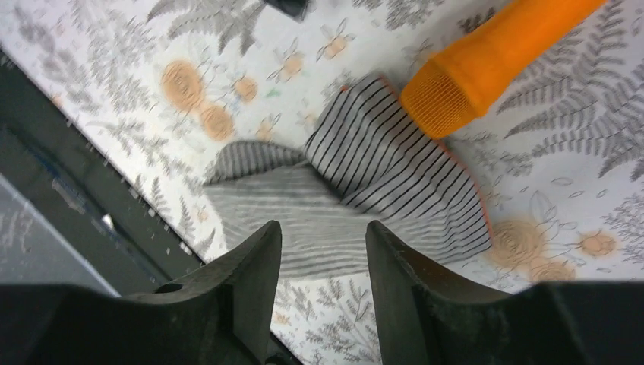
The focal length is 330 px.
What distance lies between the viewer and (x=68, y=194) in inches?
13.25

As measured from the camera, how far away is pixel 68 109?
0.31 meters

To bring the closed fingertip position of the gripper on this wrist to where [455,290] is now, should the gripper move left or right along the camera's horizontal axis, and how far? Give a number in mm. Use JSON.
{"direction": "right", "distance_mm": 29}

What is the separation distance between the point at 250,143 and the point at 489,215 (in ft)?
0.64

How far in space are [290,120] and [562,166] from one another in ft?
0.65

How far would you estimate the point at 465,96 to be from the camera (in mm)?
181

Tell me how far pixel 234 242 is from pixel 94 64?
198mm

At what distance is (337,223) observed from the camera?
0.22 metres

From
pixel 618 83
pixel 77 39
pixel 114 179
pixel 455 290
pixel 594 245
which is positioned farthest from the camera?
pixel 114 179

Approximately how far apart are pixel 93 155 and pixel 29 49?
0.10 metres

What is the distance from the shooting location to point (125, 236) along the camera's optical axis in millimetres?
339

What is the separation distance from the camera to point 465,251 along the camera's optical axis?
23.3 centimetres

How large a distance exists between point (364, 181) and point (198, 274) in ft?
0.48

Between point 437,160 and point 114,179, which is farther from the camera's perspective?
point 114,179

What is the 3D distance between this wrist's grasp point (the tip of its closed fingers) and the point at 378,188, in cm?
6.6

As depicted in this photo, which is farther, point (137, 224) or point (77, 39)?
point (137, 224)

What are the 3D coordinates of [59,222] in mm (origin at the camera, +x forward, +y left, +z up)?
(353, 289, -39)

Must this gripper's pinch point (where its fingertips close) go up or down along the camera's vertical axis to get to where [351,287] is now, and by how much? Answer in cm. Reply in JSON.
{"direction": "down", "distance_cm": 7.2}

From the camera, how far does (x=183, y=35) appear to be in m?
0.26

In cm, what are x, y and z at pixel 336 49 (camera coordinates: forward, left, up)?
(23.4, -0.8, 9.7)

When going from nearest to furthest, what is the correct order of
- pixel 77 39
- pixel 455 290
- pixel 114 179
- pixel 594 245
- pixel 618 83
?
pixel 455 290, pixel 618 83, pixel 594 245, pixel 77 39, pixel 114 179

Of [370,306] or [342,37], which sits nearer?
[342,37]

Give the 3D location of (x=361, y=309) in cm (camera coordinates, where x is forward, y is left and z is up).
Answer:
(30.0, -3.3, -11.2)

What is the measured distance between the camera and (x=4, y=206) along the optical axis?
1.198ft

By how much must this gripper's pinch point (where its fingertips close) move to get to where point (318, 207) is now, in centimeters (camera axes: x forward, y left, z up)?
(6.3, 0.3, 0.4)

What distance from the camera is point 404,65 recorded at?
0.743 feet

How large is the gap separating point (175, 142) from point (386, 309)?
0.827ft
